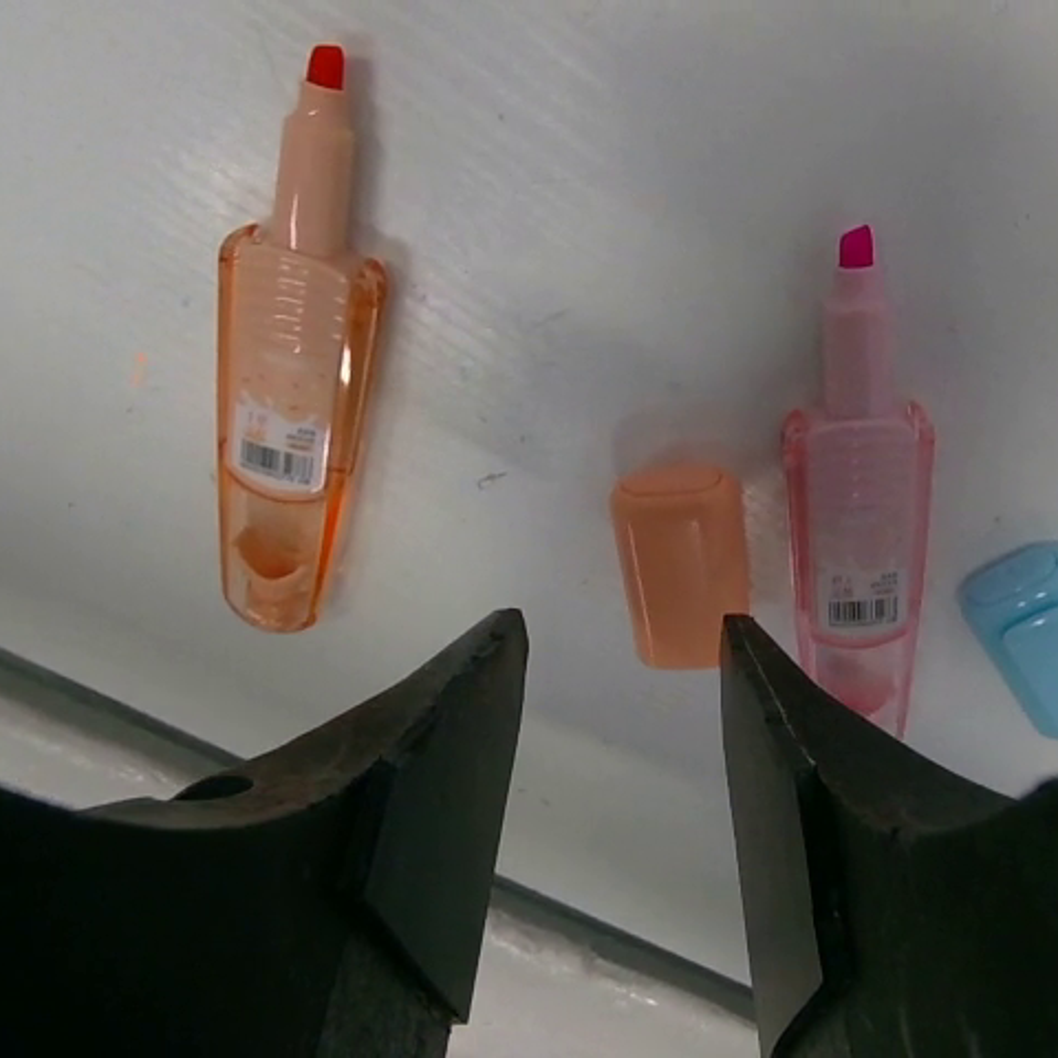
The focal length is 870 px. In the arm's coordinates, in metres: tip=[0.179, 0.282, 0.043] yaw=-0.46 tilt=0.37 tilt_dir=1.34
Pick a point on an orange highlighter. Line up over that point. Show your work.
Orange highlighter: pixel (303, 298)
Where the gripper would land: (629, 579)
Gap right in the picture ≈ -0.054 m
Gap up in the picture ≈ 0.053 m
Picture right, in the arm's axes = (cos(yaw), sin(yaw)) = (cos(-0.46), sin(-0.46)) = (0.896, -0.444)
Picture up, in the arm's axes = (-sin(yaw), cos(yaw)) = (0.444, 0.896)
Move = gap right × picture right + gap up × picture up = -0.054 × (0.896, -0.444) + 0.053 × (0.444, 0.896) = (-0.025, 0.071) m
New position = tip + move = (0.179, 0.282) + (-0.025, 0.071) = (0.154, 0.353) m
Length of the move = √((-0.025)² + 0.071²) = 0.075 m
Lined up before moving (within 0.02 m)? 0.075 ≥ 0.02, so no
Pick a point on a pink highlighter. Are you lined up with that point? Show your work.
Pink highlighter: pixel (860, 452)
Where the gripper would land: (629, 579)
Gap right in the picture ≈ 0.039 m
Gap up in the picture ≈ 0.026 m
Picture right, in the arm's axes = (cos(yaw), sin(yaw)) = (cos(-0.46), sin(-0.46)) = (0.896, -0.444)
Picture up, in the arm's axes = (-sin(yaw), cos(yaw)) = (0.444, 0.896)
Move = gap right × picture right + gap up × picture up = 0.039 × (0.896, -0.444) + 0.026 × (0.444, 0.896) = (0.046, 0.006) m
New position = tip + move = (0.179, 0.282) + (0.046, 0.006) = (0.225, 0.288) m
Length of the move = √(0.046² + 0.006²) = 0.046 m
Lined up (within 0.02 m)? 0.046 ≥ 0.02, so no
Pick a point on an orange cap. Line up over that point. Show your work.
Orange cap: pixel (679, 516)
Where the gripper would land: (629, 579)
Gap right in the picture ≈ 0.009 m
Gap up in the picture ≈ 0.014 m
Picture right, in the arm's axes = (cos(yaw), sin(yaw)) = (cos(-0.46), sin(-0.46)) = (0.896, -0.444)
Picture up, in the arm's axes = (-sin(yaw), cos(yaw)) = (0.444, 0.896)
Move = gap right × picture right + gap up × picture up = 0.009 × (0.896, -0.444) + 0.014 × (0.444, 0.896) = (0.014, 0.009) m
New position = tip + move = (0.179, 0.282) + (0.014, 0.009) = (0.193, 0.291) m
Length of the move = √(0.014² + 0.009²) = 0.017 m
Lined up before moving (within 0.02 m)? 0.017 < 0.02, so yes
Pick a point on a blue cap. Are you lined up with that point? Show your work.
Blue cap: pixel (1032, 607)
Where the gripper would land: (629, 579)
Gap right in the picture ≈ 0.076 m
Gap up in the picture ≈ -0.005 m
Picture right, in the arm's axes = (cos(yaw), sin(yaw)) = (cos(-0.46), sin(-0.46)) = (0.896, -0.444)
Picture up, in the arm's axes = (-sin(yaw), cos(yaw)) = (0.444, 0.896)
Move = gap right × picture right + gap up × picture up = 0.076 × (0.896, -0.444) + (-0.005) × (0.444, 0.896) = (0.066, -0.038) m
New position = tip + move = (0.179, 0.282) + (0.066, -0.038) = (0.245, 0.244) m
Length of the move = √(0.066² + (-0.038)²) = 0.076 m
Lined up (within 0.02 m)? 0.076 ≥ 0.02, so no
